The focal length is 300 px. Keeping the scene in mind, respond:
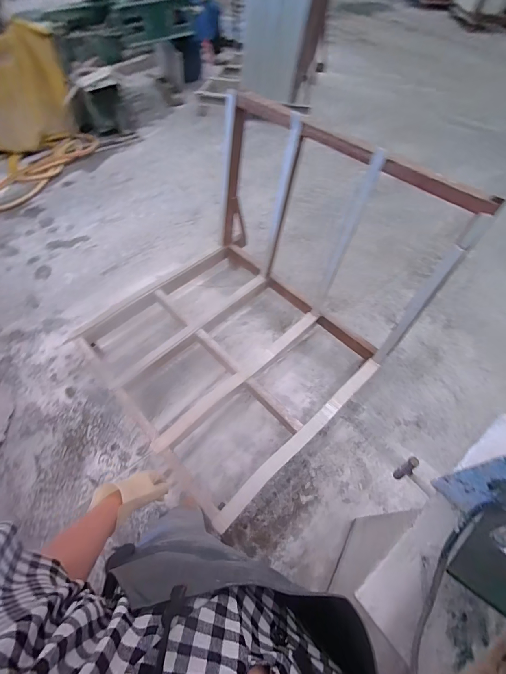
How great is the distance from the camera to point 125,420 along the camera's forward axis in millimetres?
1364

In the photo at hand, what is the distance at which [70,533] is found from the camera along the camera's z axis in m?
0.37

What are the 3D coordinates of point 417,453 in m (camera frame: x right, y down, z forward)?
(0.722, 0.514, 1.309)

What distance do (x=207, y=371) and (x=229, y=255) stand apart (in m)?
0.72

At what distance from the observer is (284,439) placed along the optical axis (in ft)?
3.93

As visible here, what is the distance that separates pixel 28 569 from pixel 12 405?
1423 millimetres

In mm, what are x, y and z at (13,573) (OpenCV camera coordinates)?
(-222, 220, 267)

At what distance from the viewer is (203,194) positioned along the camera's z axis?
2347 millimetres

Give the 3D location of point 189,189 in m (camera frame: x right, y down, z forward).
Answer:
(-0.497, -1.146, 2.386)

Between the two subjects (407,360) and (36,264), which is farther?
(36,264)

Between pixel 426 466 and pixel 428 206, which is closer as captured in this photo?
pixel 426 466

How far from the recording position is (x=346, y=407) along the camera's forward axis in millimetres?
1395

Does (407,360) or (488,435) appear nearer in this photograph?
(488,435)

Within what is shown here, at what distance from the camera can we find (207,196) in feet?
7.67

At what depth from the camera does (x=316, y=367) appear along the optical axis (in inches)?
58.63

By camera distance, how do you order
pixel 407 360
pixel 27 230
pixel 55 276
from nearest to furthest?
pixel 407 360
pixel 55 276
pixel 27 230

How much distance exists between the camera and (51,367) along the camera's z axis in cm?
152.9

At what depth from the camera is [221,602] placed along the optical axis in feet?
0.69

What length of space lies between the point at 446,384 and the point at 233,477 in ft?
3.71

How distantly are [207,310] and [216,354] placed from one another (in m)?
0.46

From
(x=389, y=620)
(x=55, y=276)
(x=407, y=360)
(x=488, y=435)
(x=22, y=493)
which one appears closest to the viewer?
(x=389, y=620)

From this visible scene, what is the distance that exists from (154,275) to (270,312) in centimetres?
78.4

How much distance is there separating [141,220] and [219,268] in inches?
34.98
